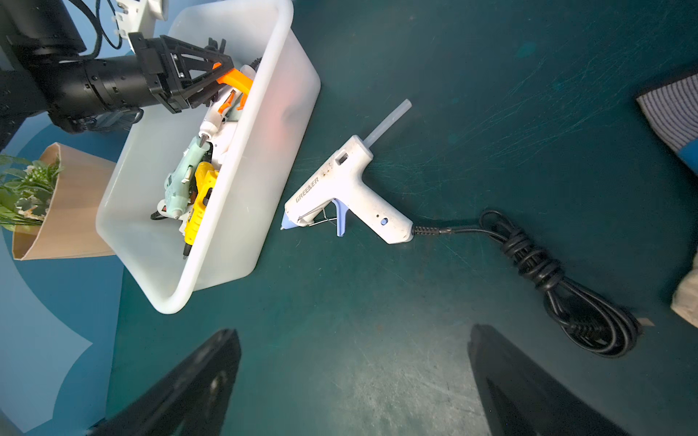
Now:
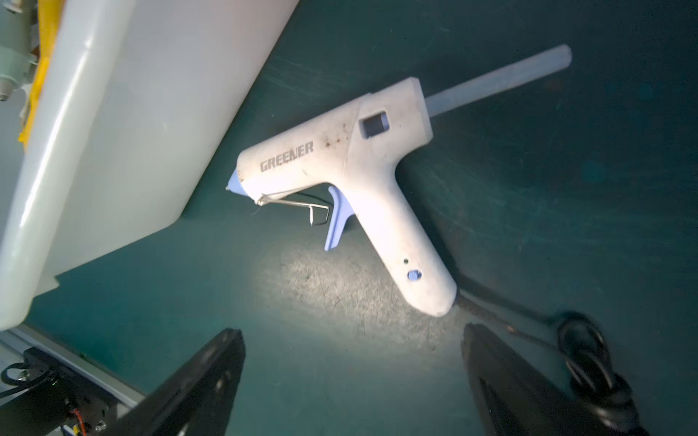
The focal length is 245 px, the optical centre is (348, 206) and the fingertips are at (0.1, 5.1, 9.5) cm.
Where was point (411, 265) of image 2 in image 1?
[381, 216]
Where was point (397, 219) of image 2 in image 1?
[365, 196]
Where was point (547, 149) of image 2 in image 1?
[428, 140]
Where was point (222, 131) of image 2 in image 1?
[276, 203]
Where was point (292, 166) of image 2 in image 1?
[310, 192]
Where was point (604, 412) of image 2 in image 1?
[510, 244]
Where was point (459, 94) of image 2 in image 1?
[377, 133]
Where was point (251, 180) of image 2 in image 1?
[292, 210]
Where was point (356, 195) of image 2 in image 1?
[343, 194]
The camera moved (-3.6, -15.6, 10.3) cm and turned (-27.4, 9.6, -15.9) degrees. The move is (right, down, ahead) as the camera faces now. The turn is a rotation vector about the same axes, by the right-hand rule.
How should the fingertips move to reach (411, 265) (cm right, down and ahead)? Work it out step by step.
Match in image 1: (381, 216)
Lens distortion: small
Without the rotation = (381, 216) rotated by (27.4, -9.6, 15.9) degrees = (354, 97)
Parallax in y = 97 - 265 = -168 px
Pixels from centre = 97 - 206 = -109 px
Depth = (focal length × move down - pixels from centre × move ahead) / parallax = (245 × (-15.6) - (-109) × 10.3) / (-168) = (-3822 - (-1122.7)) / (-168) = -2699.3 / (-168) = 16.1 cm
Right of the camera ≈ 4.1 cm
Down from the camera ≈ 3.6 cm
From the fingertips = (right, down, depth) - fingertips = (4.1, 3.6, 16.1) - (0.1, 5.1, 9.5) = (4.0, -1.5, 6.6) cm
Is that point where the fingertips would close? no
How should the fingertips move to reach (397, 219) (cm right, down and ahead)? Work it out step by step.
Match in image 1: (365, 196)
Lens distortion: small
Without the rotation = (365, 196) rotated by (27.4, -9.6, 15.9) degrees = (344, 67)
Parallax in y = 67 - 219 = -152 px
Pixels from centre = 67 - 206 = -139 px
Depth = (focal length × move down - pixels from centre × move ahead) / parallax = (245 × (-15.6) - (-139) × 10.3) / (-152) = (-3822 - (-1431.7)) / (-152) = -2390.3 / (-152) = 15.7 cm
Right of the camera = (x - centre x) × depth / focal length = (397 - 348) × 15.7 / 245 = 3.1 cm
Down from the camera = (y - centre y) × depth / focal length = (219 - 206) × 15.7 / 245 = 0.8 cm
From the fingertips = (right, down, depth) - fingertips = (3.1, 0.8, 15.7) - (0.1, 5.1, 9.5) = (3.0, -4.3, 6.2) cm
Is that point where the fingertips would close? no
